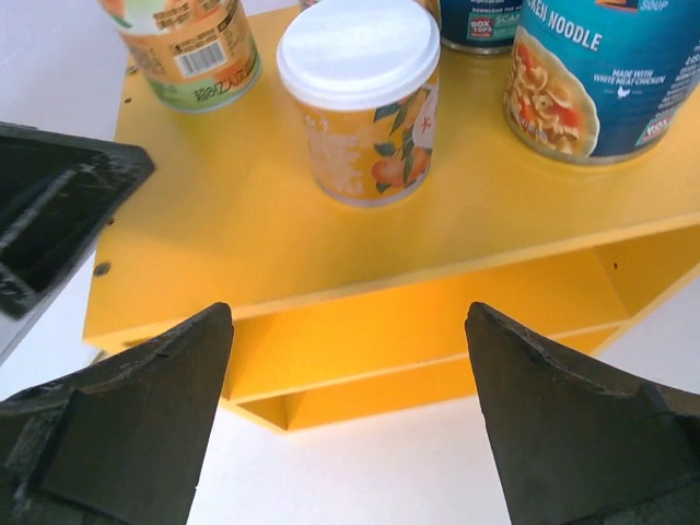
Which arrow key, left or right, moves a cursor on this image from the small can near (x=193, y=46) toward the blue Progresso can near (x=477, y=26)?
right
To decrease the gap between the small can near (x=193, y=46) and the blue Progresso can near (x=477, y=26) by moving only the small can near (x=193, y=46), do I sweep it left or right in the image?
right
